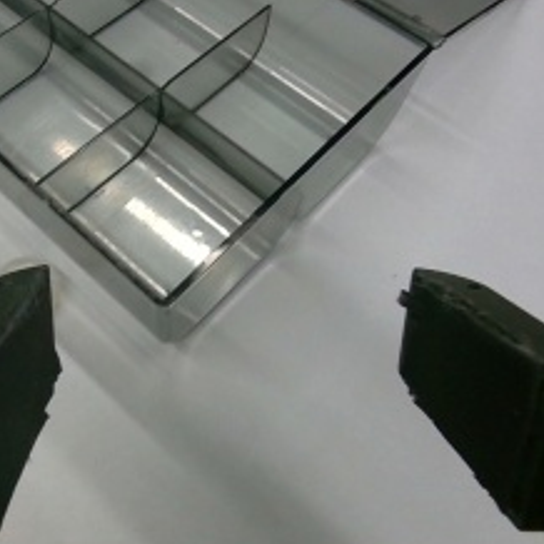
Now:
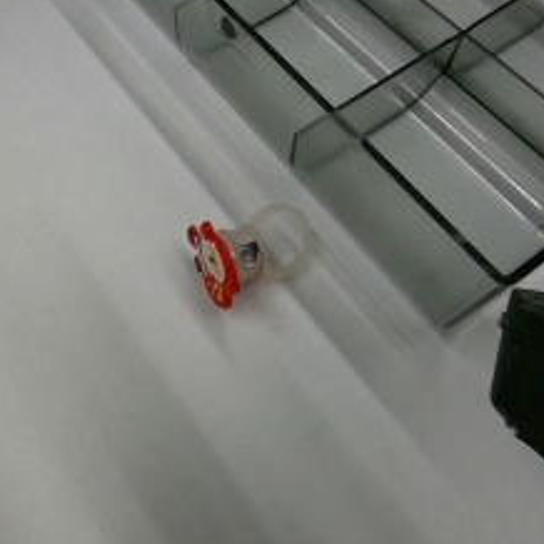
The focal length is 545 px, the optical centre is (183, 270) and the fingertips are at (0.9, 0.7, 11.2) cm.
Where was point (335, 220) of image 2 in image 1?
[76, 264]
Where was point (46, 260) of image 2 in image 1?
out of view
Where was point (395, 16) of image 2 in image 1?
[116, 77]
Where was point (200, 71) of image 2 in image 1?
out of view
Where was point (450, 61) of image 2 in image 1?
[161, 111]
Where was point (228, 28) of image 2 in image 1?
out of view
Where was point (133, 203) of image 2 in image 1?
out of view
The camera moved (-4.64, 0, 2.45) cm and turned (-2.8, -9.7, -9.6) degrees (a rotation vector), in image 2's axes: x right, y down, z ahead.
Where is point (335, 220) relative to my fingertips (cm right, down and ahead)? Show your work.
In image 1: (76, 264)
Lens distortion: small
With the camera's turn undone = (76, 264) rotated by (2.8, 9.7, 9.6) degrees = (174, 228)
Parallax in x = 174 - 335 = -161 px
Pixels from centre = 174 - 183 = -9 px
Depth = (focal length × move right - pixels from centre × move ahead) / parallax = (545 × (-4.64) - (-9) × 2.45) / (-161) = (-2528.8 - (-22.05)) / (-161) = -2506.75 / (-161) = 15.6 cm
Right of the camera = (x - centre x) × depth / focal length = (335 - 183) × 15.6 / 545 = 4.4 cm
Down from the camera = (y - centre y) × depth / focal length = (220 - 270) × 15.6 / 545 = -1.4 cm
From the fingertips = (right, down, depth) - fingertips = (4.4, -1.4, 15.6) - (0.9, 0.7, 11.2) = (3.5, -2.1, 4.4) cm
Between the fingers? no
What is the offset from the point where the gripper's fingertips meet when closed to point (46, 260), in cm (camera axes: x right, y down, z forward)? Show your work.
In image 1: out of view, so can't triangulate
Depth ≈ 16.5 cm
Right of the camera = (x - centre x) × depth / focal length = (46 - 183) × 16.5 / 545 = -4.1 cm
Down from the camera = (y - centre y) × depth / focal length = (260 - 270) × 16.5 / 545 = -0.3 cm
From the fingertips = (right, down, depth) - fingertips = (-4.1, -0.3, 16.5) - (0.9, 0.7, 11.2) = (-5.0, -1.0, 5.3) cm
Between the fingers? no
